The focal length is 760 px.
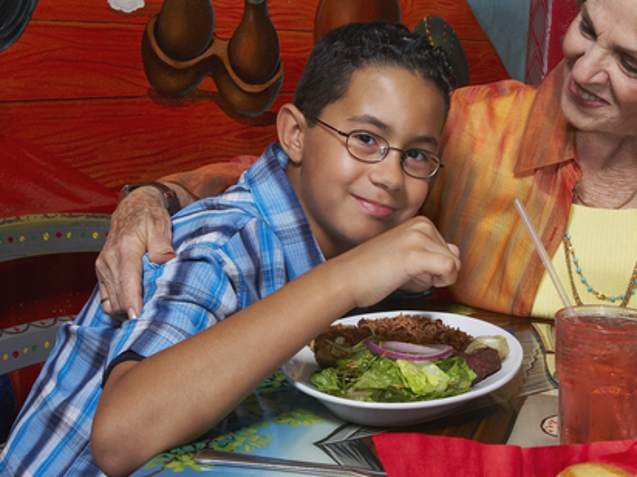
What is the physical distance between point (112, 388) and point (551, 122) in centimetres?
131

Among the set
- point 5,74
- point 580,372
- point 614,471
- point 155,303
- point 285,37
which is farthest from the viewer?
point 285,37

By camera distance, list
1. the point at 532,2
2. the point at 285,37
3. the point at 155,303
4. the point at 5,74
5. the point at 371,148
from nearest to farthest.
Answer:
the point at 155,303 → the point at 371,148 → the point at 5,74 → the point at 285,37 → the point at 532,2

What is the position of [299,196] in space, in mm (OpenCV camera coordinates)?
(-40, -91, 1661)

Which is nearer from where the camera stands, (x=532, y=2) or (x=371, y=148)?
(x=371, y=148)

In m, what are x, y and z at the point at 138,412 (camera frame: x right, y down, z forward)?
(-0.22, 0.22, 0.98)

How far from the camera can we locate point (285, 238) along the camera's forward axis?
150cm

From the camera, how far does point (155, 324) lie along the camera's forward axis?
1.14 meters

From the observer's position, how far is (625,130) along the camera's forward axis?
1.77 m

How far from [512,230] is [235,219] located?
2.67 ft

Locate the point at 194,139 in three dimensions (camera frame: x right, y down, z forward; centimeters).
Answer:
(-35, -28, 223)

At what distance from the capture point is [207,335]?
105cm

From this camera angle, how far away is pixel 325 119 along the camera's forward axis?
1581 millimetres

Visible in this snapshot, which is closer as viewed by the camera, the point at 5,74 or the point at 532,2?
the point at 5,74

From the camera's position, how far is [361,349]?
1.13 m

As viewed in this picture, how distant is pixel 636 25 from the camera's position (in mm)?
1583

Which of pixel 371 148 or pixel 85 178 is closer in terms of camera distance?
pixel 371 148

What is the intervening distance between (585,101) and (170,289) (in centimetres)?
104

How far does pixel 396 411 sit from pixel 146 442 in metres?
0.31

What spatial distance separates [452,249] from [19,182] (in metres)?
1.17

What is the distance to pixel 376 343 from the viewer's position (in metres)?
1.15

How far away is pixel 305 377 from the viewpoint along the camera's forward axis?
3.63 feet

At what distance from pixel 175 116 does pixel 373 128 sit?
0.84 m
